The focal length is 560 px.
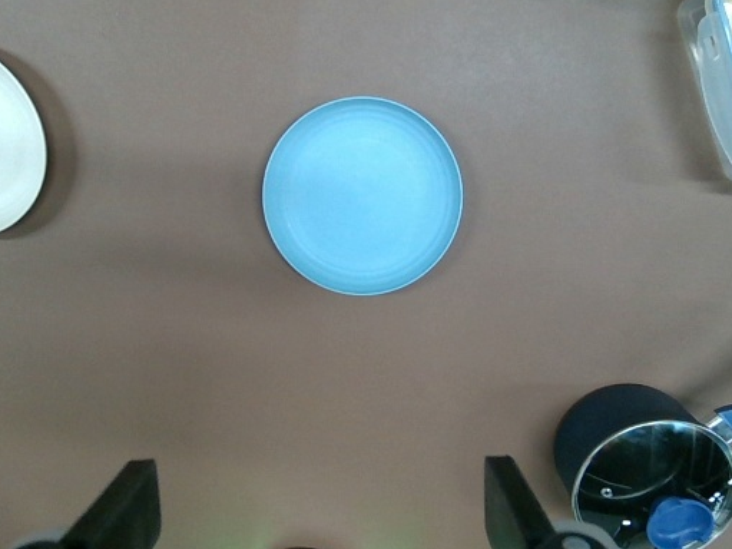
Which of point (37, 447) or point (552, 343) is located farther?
point (37, 447)

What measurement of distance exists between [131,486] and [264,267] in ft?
1.549

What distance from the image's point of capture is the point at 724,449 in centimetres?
54.5

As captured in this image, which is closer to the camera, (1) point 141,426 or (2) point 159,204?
(2) point 159,204

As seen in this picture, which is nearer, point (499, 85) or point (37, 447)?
point (499, 85)

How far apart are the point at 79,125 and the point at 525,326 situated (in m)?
0.515

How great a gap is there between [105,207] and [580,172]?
497 millimetres

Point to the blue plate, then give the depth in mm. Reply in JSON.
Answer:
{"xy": [363, 194], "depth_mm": 570}

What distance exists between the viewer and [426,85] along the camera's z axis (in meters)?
0.543

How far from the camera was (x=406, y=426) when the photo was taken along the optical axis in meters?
0.648

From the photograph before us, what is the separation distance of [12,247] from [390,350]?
43.1 cm

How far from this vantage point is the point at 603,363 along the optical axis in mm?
620

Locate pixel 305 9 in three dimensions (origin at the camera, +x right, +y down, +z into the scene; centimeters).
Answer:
(-5.8, -25.5, 52.5)

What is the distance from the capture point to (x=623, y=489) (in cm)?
56.2

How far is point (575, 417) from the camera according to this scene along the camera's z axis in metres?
0.618

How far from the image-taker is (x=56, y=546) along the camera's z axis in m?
0.109

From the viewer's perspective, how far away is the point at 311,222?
1.896ft

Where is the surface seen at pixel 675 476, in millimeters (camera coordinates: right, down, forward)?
(309, 202, 555)
